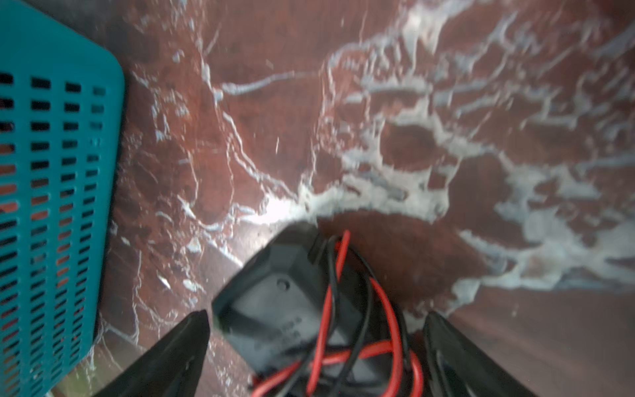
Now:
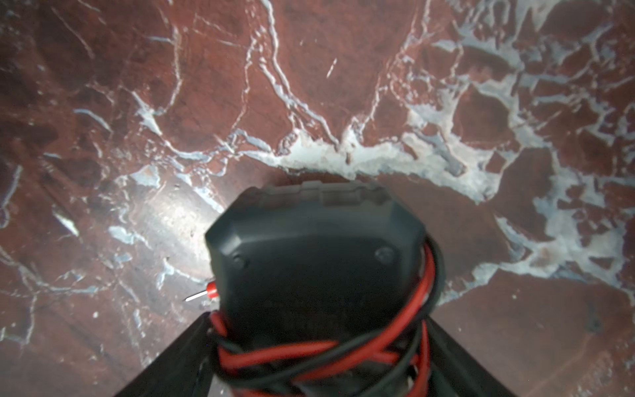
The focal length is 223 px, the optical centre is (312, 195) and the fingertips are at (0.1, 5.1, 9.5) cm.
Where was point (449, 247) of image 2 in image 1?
[417, 269]
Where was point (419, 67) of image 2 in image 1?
[338, 122]
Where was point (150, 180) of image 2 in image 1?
[196, 247]
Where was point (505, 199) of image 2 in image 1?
[461, 212]
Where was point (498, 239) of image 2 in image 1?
[468, 253]
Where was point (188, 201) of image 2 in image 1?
[218, 258]
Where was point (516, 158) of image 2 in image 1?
[457, 171]
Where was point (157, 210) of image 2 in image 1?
[204, 266]
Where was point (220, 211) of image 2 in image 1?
[237, 262]
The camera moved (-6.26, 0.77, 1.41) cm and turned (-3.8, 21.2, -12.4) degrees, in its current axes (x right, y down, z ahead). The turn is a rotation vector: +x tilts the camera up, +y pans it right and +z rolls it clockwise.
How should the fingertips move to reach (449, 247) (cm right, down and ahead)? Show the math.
Match in image 1: (417, 269)
Lens distortion: small
Corrected for the turn = (417, 269) rotated by (3.8, -21.2, 12.4) degrees = (313, 258)
Shift in x = 313 - 449 = -136 px
Pixels from centre = 313 - 312 = 1 px
Depth = (focal length · move right - pixels from centre · move ahead) / shift = (223 · (-6.26) - 1 · 1.41) / (-136) = (-1395.98 - 1.41) / (-136) = -1397.39 / (-136) = 10.3 cm
Right of the camera = (x - centre x) · depth / focal length = (449 - 312) · 10.3 / 223 = 6.3 cm
Down from the camera = (y - centre y) · depth / focal length = (247 - 195) · 10.3 / 223 = 2.4 cm
Offset = (right, down, depth) - fingertips = (6.3, 2.4, 10.3) - (0.1, 5.1, 9.5) = (6.2, -2.7, 0.8) cm
Is that point where the fingertips would close? no
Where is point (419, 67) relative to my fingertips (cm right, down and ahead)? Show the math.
Match in image 1: (338, 122)
Lens distortion: small
Corrected for the turn = (338, 122) rotated by (3.8, -21.2, 12.4) degrees = (272, 103)
Shift in x = 272 - 419 = -147 px
Pixels from centre = 272 - 312 = -40 px
Depth = (focal length · move right - pixels from centre · move ahead) / shift = (223 · (-6.26) - (-40) · 1.41) / (-147) = (-1395.98 - (-56.4)) / (-147) = -1339.58 / (-147) = 9.1 cm
Right of the camera ≈ 4.4 cm
Down from the camera ≈ -4.9 cm
Offset = (right, down, depth) - fingertips = (4.4, -4.9, 9.1) - (0.1, 5.1, 9.5) = (4.3, -10.0, -0.4) cm
Is that point where the fingertips would close? no
